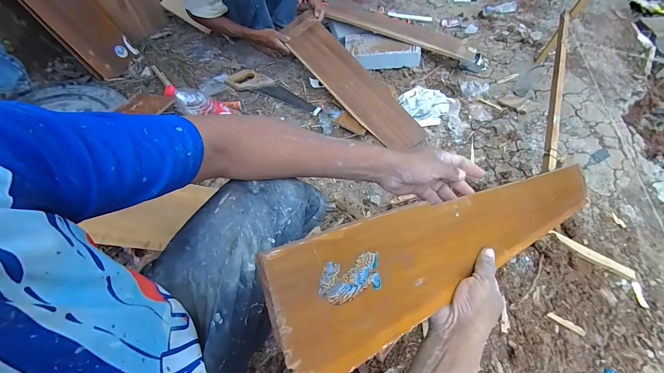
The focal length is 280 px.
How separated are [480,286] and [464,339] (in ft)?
0.21

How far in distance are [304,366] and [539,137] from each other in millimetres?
1145

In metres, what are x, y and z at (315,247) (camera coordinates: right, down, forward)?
(-0.014, 0.051, 0.234)

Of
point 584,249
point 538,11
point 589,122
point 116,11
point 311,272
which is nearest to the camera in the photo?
point 311,272

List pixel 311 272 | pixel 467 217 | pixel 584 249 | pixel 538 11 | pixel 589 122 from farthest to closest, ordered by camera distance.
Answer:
pixel 538 11 → pixel 589 122 → pixel 584 249 → pixel 467 217 → pixel 311 272

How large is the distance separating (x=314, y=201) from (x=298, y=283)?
24.1 cm

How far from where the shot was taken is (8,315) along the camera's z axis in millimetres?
168

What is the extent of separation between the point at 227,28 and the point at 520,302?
136.7cm

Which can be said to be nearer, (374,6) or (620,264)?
(620,264)

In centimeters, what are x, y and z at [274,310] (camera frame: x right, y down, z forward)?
(-4.4, 9.4, 21.2)

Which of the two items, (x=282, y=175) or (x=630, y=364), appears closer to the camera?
(x=282, y=175)

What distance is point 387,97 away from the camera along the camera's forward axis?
1.06 meters

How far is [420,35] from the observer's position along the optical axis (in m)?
1.30

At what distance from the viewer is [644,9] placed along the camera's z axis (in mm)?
1652

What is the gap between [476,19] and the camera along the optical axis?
1.53 meters

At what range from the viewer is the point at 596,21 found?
1458 mm

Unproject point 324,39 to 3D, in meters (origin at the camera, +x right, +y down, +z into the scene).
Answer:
(-0.030, -0.601, 1.142)

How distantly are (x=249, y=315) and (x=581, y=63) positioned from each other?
163.2 cm

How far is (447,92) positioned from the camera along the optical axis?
1.20m

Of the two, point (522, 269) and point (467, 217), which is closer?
point (467, 217)

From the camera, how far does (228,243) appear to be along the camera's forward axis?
0.37 meters

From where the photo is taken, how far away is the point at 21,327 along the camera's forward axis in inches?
6.80

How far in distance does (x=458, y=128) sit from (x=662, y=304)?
72.5 centimetres
